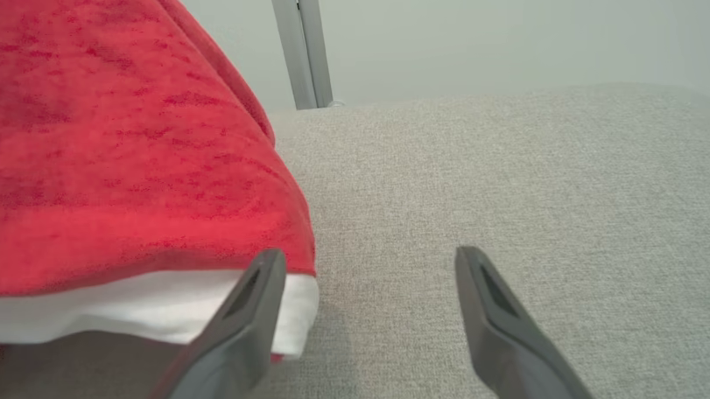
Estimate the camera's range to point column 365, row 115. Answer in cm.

Approx. 39.5 centimetres

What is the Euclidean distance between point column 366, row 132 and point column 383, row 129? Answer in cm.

Approx. 1.4 centimetres

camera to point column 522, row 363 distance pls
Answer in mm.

Approx. 68 millimetres

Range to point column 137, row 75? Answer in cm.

Approx. 13.1 centimetres

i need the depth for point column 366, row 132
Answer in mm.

Approx. 358 millimetres

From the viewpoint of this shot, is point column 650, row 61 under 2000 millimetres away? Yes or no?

Yes

